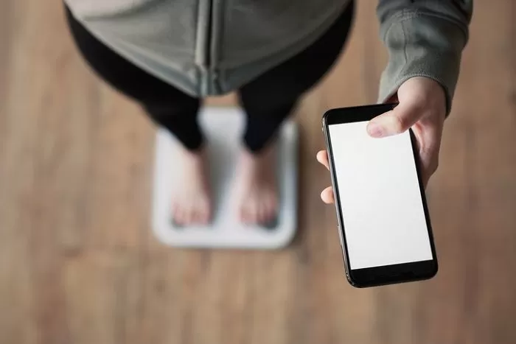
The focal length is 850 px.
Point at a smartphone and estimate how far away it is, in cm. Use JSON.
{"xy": [378, 201], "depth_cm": 67.4}
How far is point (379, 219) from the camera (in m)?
0.672
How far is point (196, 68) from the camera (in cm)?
68.9
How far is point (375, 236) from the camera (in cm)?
66.6
